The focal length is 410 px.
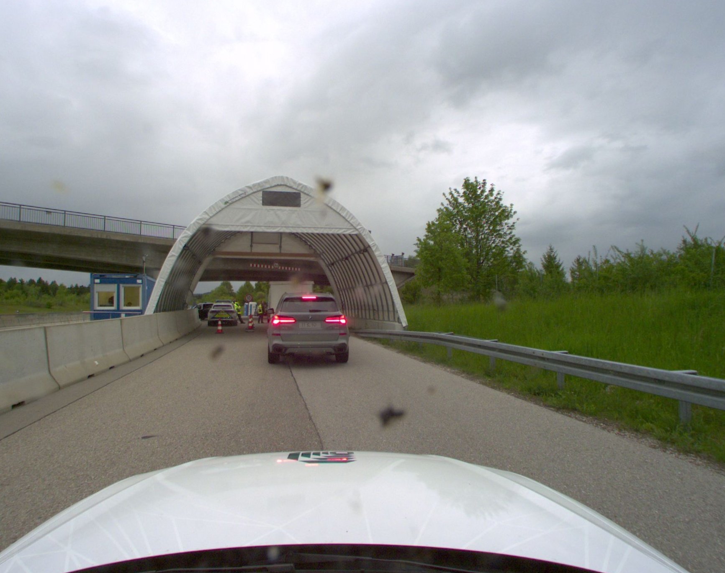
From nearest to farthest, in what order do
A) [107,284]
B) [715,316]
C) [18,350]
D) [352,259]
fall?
[18,350], [715,316], [107,284], [352,259]

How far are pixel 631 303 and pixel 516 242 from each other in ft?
73.5

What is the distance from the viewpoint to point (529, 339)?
10409 millimetres

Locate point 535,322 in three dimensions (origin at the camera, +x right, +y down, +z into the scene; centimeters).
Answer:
(461, 97, 1167)

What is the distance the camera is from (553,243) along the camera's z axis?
61.5m

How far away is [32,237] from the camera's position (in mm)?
25760

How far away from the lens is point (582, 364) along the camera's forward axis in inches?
244

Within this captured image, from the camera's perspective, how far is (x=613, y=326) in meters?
9.09

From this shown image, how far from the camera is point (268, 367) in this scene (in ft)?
30.0

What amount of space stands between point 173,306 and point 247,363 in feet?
42.0

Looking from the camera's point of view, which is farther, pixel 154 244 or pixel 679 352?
pixel 154 244

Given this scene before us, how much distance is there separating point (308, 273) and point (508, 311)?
3130cm

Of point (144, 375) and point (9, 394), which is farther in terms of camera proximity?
point (144, 375)

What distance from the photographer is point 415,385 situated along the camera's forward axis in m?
7.43

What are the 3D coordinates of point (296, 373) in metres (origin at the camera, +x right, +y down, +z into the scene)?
(-1.43, 1.81, 8.40)

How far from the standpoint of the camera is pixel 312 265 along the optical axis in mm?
42804

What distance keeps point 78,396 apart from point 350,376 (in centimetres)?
483

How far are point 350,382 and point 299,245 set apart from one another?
20321 mm

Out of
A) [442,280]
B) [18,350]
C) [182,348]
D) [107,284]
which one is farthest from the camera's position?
[442,280]

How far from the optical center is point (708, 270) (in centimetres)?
1423

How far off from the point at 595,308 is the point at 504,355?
16.2 feet

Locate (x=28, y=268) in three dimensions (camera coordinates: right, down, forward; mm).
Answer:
(-30509, -1713, 33744)
